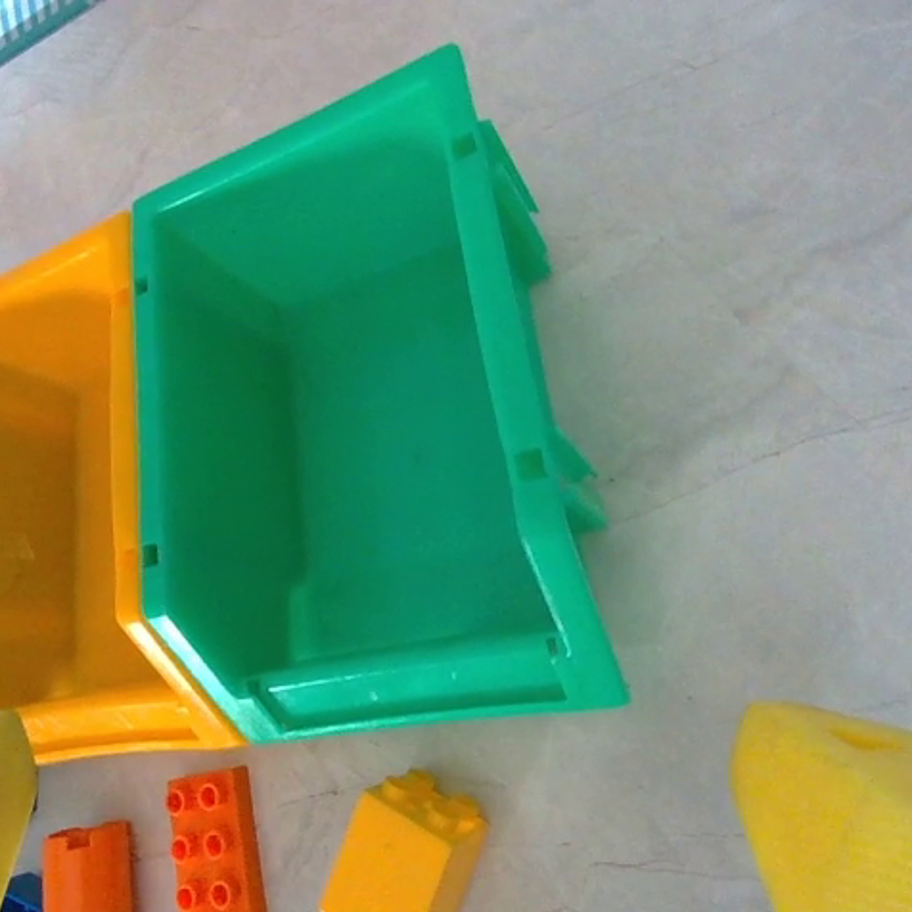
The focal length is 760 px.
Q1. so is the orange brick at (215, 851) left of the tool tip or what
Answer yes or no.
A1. yes

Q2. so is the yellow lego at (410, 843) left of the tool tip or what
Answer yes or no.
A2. no

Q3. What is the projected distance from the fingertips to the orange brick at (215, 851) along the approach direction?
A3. about 11.0 cm

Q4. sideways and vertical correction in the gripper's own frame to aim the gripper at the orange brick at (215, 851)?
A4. left 5.6 cm / down 17.0 cm

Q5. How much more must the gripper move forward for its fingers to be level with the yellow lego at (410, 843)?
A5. about 7.5 cm

